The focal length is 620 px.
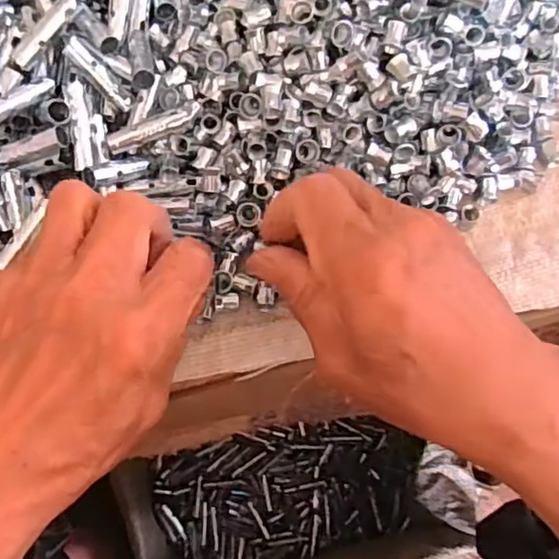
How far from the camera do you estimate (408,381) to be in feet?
0.731

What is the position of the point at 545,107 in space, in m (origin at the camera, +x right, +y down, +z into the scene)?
(0.138, -0.091, 0.331)

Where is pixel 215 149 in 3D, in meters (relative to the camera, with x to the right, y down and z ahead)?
(-0.033, -0.066, 0.309)

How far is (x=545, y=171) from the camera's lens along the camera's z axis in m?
0.337

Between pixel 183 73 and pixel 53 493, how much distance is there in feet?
0.688

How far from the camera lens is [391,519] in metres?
0.676

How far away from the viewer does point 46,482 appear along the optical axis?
0.217 metres

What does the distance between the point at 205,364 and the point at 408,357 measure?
0.374 ft

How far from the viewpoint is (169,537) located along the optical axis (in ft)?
2.143

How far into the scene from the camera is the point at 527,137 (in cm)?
32.9

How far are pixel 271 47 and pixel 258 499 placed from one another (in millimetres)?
489

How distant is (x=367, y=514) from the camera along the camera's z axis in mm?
665

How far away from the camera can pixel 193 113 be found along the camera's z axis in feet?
1.008

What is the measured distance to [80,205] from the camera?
24.0 cm

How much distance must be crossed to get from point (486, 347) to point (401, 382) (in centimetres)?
3.2

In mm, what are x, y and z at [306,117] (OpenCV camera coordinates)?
(12, -79, 301)
